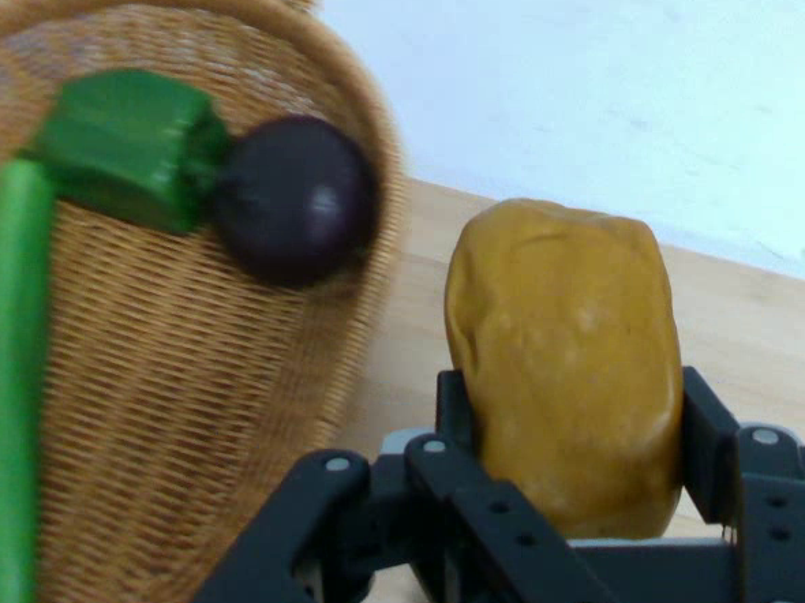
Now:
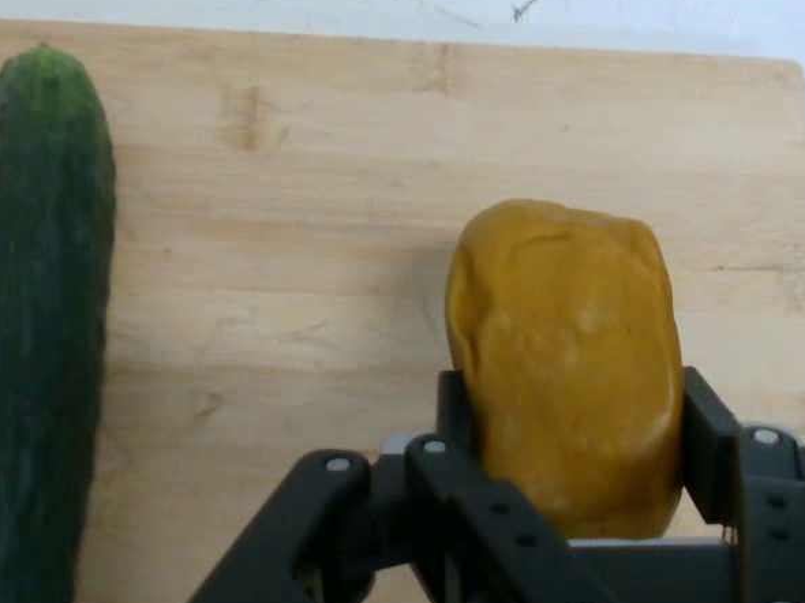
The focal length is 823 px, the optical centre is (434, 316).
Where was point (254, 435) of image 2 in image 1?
hidden
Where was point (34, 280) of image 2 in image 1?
hidden
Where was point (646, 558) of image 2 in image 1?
on the gripper
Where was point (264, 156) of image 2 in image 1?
hidden
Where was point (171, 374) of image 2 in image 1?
hidden
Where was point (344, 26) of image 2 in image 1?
[697, 243]
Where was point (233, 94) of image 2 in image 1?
hidden
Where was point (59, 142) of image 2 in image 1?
hidden
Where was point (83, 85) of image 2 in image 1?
hidden
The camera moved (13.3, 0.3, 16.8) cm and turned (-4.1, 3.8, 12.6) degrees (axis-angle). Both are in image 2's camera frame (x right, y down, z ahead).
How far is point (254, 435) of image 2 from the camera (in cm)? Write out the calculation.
Match in image 1: hidden, so can't triangulate
Depth ~ 24.8 cm
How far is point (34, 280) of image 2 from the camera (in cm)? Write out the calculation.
Match in image 1: hidden, so can't triangulate
Depth ~ 22.4 cm
